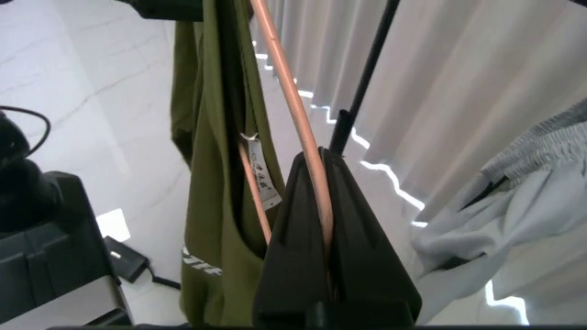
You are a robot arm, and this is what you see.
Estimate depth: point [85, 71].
178.1 cm
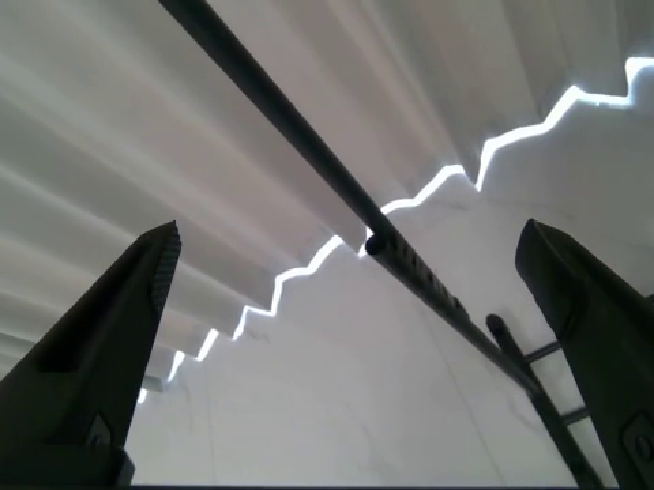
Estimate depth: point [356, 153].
111.3 cm
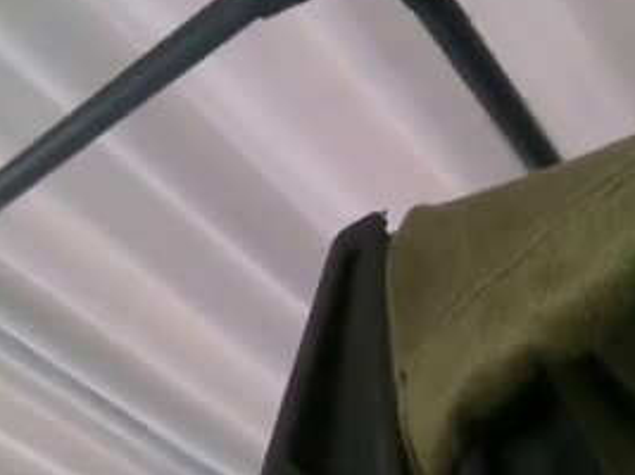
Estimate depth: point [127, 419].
154.1 cm
